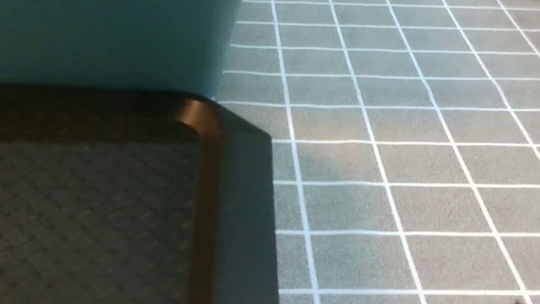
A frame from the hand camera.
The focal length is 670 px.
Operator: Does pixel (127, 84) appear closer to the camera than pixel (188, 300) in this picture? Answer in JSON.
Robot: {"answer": false}
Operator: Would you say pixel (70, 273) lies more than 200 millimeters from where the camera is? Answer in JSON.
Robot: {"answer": true}
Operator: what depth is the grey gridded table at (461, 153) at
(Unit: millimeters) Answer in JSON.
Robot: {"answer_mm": 407}
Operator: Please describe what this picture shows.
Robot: The picture shows a grey surface marked with a grid of white lines, with part of a black, raised-rim object with a textured interior at the lower left and a plain teal object above it.
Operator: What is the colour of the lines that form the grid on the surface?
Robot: White
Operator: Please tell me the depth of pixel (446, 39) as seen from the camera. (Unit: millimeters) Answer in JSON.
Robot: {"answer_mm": 531}
